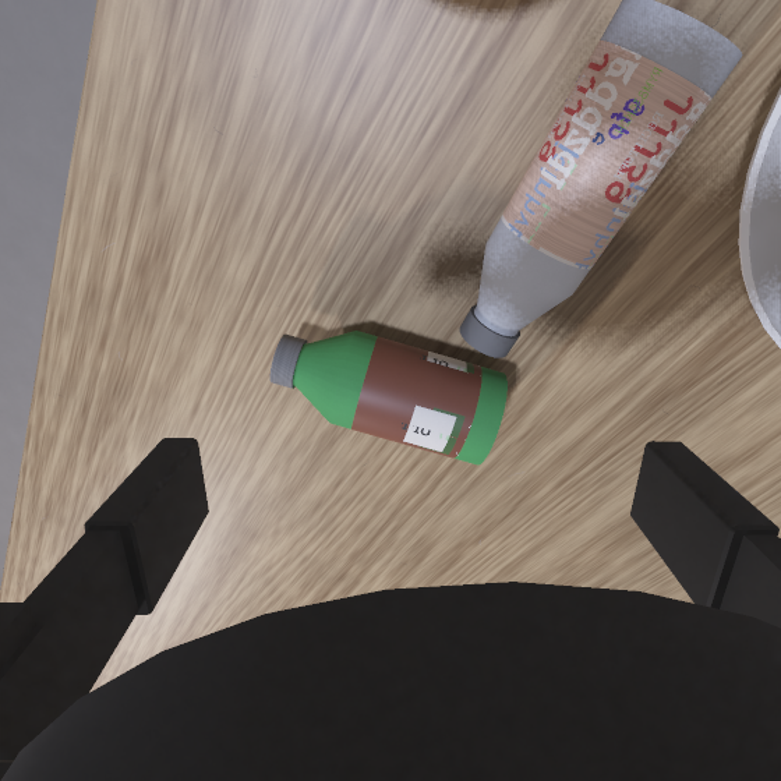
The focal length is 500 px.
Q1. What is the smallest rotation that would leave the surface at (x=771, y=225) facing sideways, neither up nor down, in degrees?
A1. 62

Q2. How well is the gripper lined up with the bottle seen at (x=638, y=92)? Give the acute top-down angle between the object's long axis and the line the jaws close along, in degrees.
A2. 67

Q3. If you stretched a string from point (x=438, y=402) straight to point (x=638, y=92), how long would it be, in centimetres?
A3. 15.8

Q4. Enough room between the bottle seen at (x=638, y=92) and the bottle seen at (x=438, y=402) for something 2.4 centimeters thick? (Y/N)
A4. N.

